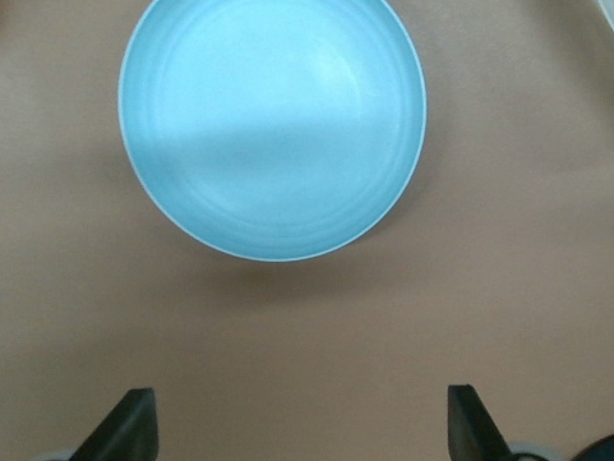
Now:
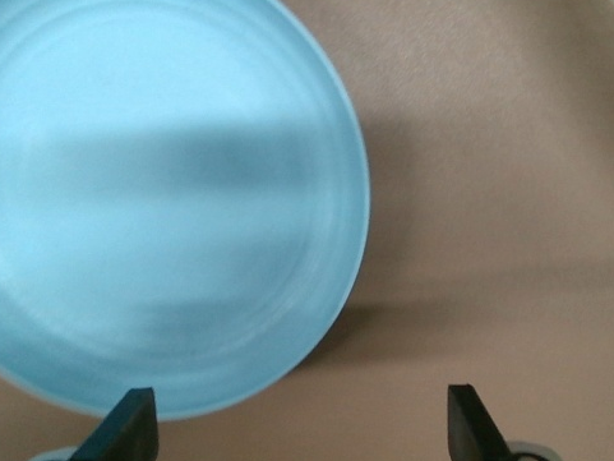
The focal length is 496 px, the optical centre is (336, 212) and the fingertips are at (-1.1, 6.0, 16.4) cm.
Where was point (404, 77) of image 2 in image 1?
[443, 31]
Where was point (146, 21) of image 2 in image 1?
[277, 0]
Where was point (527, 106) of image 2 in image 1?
[524, 48]
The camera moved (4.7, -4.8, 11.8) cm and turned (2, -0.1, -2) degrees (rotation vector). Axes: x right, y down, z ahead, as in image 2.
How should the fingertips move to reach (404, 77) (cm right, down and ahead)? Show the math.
In image 1: (443, 31)
Lens distortion: small
With the camera's turn undone = (443, 31) rotated by (-2, 0.1, 2) degrees = (449, 54)
Shift in x = 449 - 404 = 45 px
Pixels from centre = 449 - 336 = 113 px
Depth = (focal length × move right - pixels from centre × move ahead) / shift = (496 × 4.7 - 113 × 11.8) / 45 = (2331.2 - 1333.4) / 45 = 997.8 / 45 = 22.2 cm
Right of the camera = (x - centre x) × depth / focal length = (404 - 336) × 22.2 / 496 = 3.0 cm
Down from the camera = (y - centre y) × depth / focal length = (77 - 212) × 22.2 / 496 = -6.0 cm
Offset = (right, down, depth) - fingertips = (3.0, -6.0, 22.2) - (-1.1, 6.0, 16.4) = (4.1, -12.0, 5.8) cm
Between the fingers? no
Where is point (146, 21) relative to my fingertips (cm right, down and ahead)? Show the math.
In image 1: (277, 0)
Lens distortion: small
With the camera's turn undone = (277, 0) rotated by (-2, 0.1, 2) degrees = (286, 18)
Shift in x = 286 - 146 = 140 px
Pixels from centre = 286 - 336 = -50 px
Depth = (focal length × move right - pixels from centre × move ahead) / shift = (496 × 4.7 - (-50) × 11.8) / 140 = (2331.2 - (-590)) / 140 = 2921.2 / 140 = 20.9 cm
Right of the camera ≈ -8.1 cm
Down from the camera ≈ -8.2 cm
Offset = (right, down, depth) - fingertips = (-8.1, -8.2, 20.9) - (-1.1, 6.0, 16.4) = (-7.0, -14.2, 4.5) cm
Between the fingers? no
